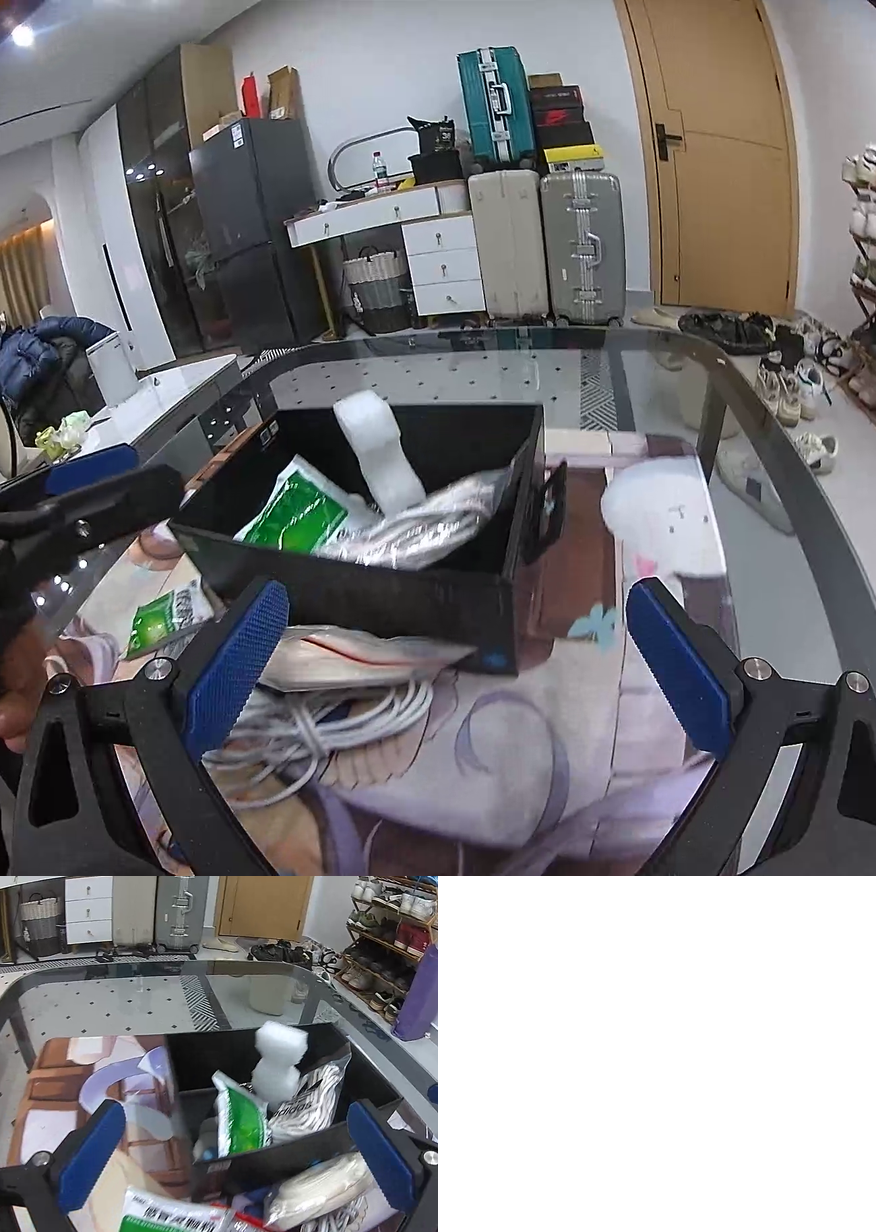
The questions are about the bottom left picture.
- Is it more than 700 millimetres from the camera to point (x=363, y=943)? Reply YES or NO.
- YES
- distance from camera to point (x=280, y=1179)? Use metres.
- about 0.172 metres
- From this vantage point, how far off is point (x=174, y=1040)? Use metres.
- about 0.198 metres
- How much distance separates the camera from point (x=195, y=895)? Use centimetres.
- about 140.3 centimetres
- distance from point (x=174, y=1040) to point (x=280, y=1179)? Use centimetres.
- about 12.8 centimetres
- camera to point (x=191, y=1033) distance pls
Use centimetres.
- about 20.0 centimetres
